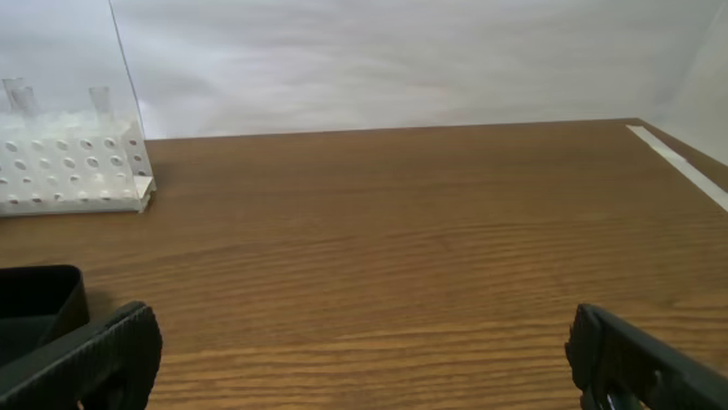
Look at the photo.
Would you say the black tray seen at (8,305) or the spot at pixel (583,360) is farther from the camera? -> the black tray seen at (8,305)
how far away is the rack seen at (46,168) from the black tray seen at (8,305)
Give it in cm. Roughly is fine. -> around 15 cm
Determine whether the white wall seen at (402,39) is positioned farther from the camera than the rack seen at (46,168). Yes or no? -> yes
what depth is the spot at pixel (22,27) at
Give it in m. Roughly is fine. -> around 0.50 m
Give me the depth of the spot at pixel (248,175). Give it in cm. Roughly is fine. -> around 52 cm
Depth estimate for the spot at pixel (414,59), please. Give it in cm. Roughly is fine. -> around 60 cm
